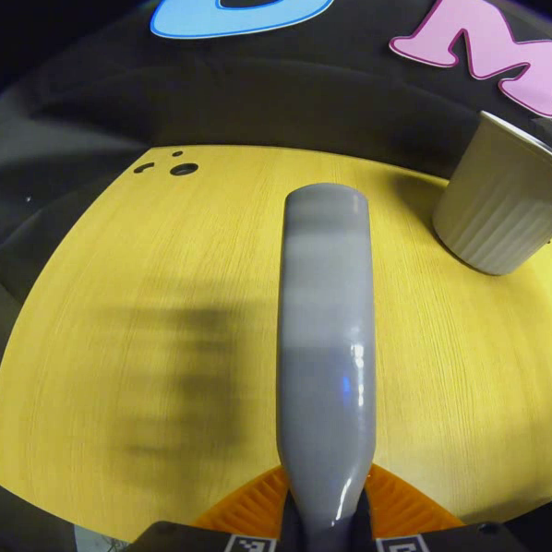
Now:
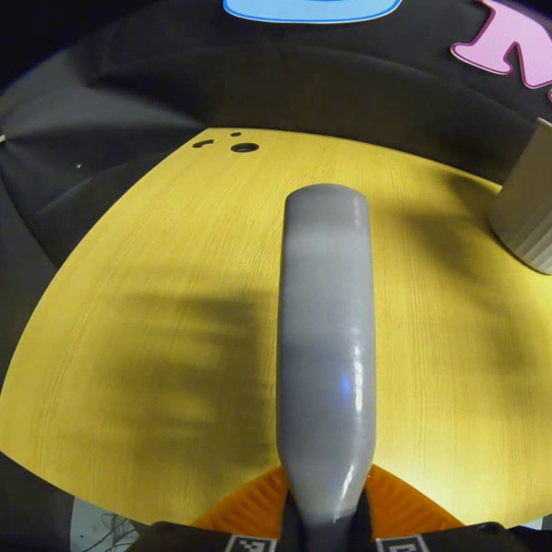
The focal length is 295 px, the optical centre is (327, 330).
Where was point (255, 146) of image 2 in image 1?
[195, 165]
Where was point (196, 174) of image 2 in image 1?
[141, 196]
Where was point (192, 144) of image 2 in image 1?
[134, 168]
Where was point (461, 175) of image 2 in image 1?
[406, 174]
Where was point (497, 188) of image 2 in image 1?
[444, 184]
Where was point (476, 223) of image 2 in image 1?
[419, 225]
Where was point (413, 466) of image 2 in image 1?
hidden
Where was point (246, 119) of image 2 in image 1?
[186, 136]
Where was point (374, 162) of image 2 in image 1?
[314, 170]
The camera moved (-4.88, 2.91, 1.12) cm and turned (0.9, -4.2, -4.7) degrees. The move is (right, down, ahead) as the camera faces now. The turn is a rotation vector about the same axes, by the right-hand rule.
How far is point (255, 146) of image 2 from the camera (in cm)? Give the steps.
Same point in image 1: (195, 165)
Lens distortion: too large to triangulate
Depth by eye ≈ 44.6 cm
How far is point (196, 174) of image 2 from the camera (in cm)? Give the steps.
Same point in image 1: (141, 196)
Lens distortion: too large to triangulate
Depth by eye ≈ 37.8 cm
